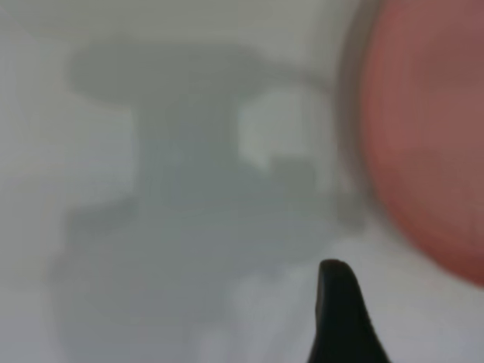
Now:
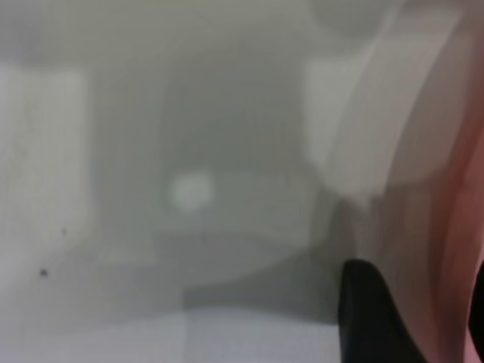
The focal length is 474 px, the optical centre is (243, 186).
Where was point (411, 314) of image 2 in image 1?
[355, 130]
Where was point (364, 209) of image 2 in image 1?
[330, 70]
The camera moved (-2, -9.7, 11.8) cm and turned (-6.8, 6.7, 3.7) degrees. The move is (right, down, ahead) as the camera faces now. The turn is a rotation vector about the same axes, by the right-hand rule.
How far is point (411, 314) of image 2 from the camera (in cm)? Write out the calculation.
In image 1: (355, 130)
Lens distortion: small
Without the rotation = (355, 130) rotated by (6.8, -6.7, -3.7) degrees = (294, 68)
Parallax in y = 68 − 314 = -246 px
Pixels from centre = 68 − 186 = -118 px
Depth = (focal length × move down − pixels from centre × move ahead) ÷ parallax = (474 × (-9.7) − (-118) × 11.8) ÷ (-246) = (-4597.8 − (-1392.4)) ÷ (-246) = -3205.4 ÷ (-246) = 13.0 cm
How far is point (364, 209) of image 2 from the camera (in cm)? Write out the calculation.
In image 1: (330, 70)
Lens distortion: small
Without the rotation = (330, 70) rotated by (6.8, -6.7, -3.7) degrees = (266, 7)
Parallax in y = 7 − 209 = -202 px
Pixels from centre = 7 − 186 = -179 px
Depth = (focal length × move down − pixels from centre × move ahead) ÷ parallax = (474 × (-9.7) − (-179) × 11.8) ÷ (-202) = (-4597.8 − (-2112.2)) ÷ (-202) = -2485.6 ÷ (-202) = 12.3 cm
